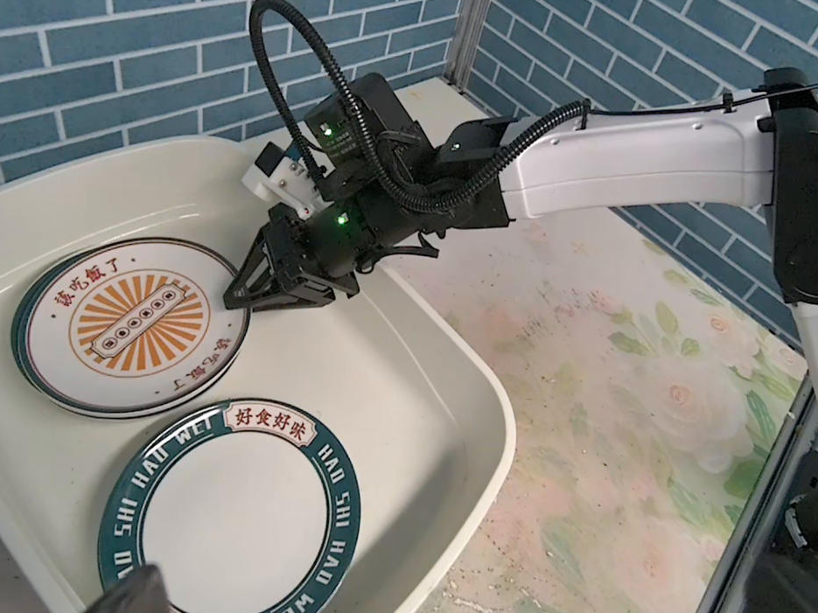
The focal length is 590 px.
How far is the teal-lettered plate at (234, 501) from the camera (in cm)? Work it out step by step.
Physical size: about 17.6 cm
Opposite edges: (151, 440), (316, 612)
Size in pixels = sqrt((316 - 151)^2 + (612 - 440)^2) = 238 px
Depth = focal length * physical size / size in pixels = 590 * 17.6 / 238 = 43.6 cm
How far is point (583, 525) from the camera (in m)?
0.538
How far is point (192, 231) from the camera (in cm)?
62.3
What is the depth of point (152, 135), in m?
0.689
